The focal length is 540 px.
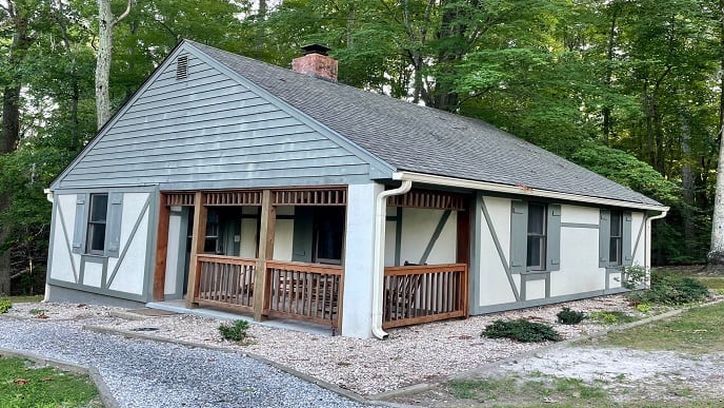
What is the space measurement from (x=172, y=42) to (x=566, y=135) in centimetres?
1421

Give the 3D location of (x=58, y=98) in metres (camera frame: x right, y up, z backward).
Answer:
(-10.22, 3.54, -17.94)

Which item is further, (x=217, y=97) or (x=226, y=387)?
(x=217, y=97)

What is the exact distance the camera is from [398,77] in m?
23.0

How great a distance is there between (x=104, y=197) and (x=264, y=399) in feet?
30.4

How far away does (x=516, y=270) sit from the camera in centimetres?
1019

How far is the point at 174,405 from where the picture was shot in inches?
170

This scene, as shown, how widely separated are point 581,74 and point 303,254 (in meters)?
11.7

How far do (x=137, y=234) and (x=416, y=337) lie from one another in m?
6.60

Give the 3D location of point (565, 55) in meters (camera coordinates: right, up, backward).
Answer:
(6.56, 4.79, -17.41)

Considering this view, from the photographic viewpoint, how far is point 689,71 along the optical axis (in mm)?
21513

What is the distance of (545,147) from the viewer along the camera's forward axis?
62.7 feet

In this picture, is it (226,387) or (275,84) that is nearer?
(226,387)

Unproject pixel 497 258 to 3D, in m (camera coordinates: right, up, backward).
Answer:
(2.43, -0.98, -9.72)

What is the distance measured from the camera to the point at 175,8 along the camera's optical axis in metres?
18.0

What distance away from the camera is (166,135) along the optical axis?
1090cm

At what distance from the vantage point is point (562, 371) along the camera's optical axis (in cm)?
584

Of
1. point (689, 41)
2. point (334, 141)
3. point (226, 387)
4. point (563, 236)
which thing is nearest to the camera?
point (226, 387)

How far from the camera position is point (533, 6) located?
52.7 ft

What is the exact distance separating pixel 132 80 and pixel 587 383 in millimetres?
17549

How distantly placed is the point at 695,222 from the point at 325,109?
2175 cm

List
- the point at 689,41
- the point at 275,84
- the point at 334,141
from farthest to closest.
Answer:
the point at 689,41 > the point at 275,84 > the point at 334,141

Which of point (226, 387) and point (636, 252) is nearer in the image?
point (226, 387)
